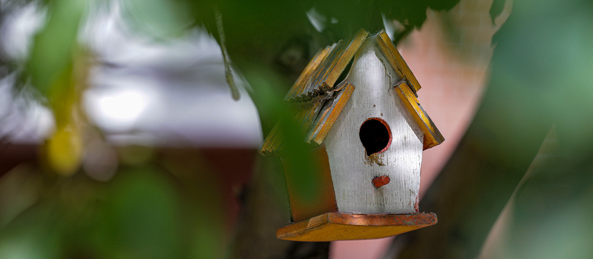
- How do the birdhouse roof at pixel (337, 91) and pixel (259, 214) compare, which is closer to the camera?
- The birdhouse roof at pixel (337, 91).
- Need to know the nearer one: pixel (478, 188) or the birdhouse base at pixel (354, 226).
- The birdhouse base at pixel (354, 226).
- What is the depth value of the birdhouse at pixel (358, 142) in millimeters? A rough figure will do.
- Approx. 494 mm.
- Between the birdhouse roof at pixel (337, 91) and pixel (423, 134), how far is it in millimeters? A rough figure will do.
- Approx. 111 mm.
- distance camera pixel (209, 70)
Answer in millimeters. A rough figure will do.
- Approx. 408 mm.
